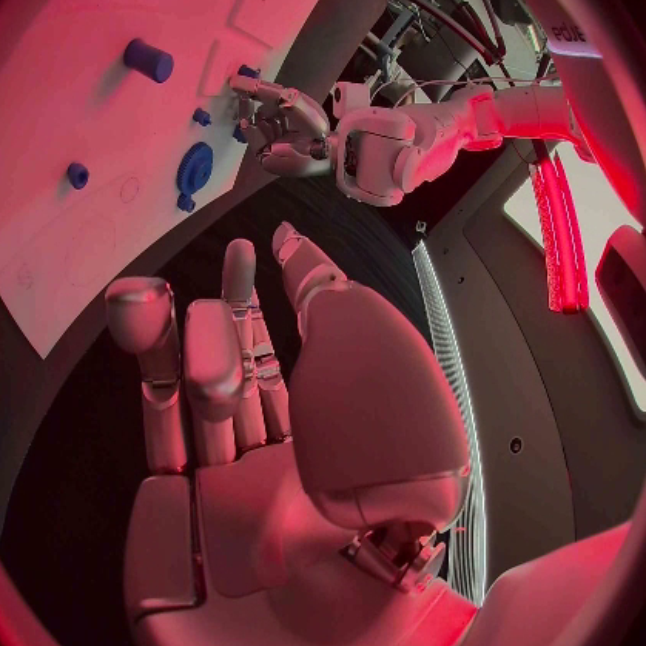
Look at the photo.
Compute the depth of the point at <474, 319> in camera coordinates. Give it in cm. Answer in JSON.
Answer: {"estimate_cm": 157.6}
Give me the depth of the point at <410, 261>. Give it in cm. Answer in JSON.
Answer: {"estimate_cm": 261.6}
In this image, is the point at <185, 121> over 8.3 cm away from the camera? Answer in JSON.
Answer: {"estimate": true}
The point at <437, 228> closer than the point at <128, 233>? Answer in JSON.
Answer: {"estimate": false}
